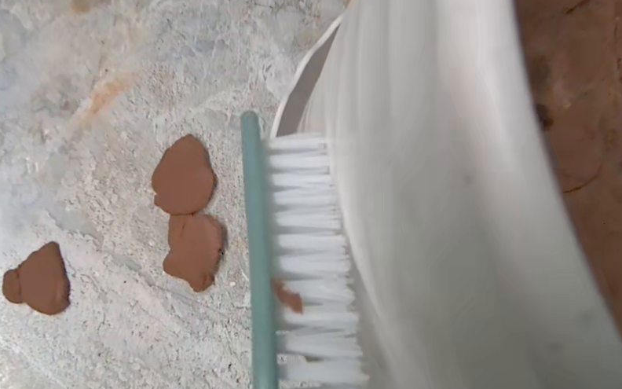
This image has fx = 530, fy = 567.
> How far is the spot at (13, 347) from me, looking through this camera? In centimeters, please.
Approximately 19.3 centimeters.
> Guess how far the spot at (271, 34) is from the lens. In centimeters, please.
It's 22.8 centimeters away.
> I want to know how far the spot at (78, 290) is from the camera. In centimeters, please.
Estimated at 20.1 centimeters.
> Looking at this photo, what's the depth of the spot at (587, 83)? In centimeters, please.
Roughly 11.5 centimeters from the viewpoint.
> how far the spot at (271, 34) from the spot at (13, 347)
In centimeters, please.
My estimate is 15.9 centimeters.
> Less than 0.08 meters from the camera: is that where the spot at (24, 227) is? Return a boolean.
False
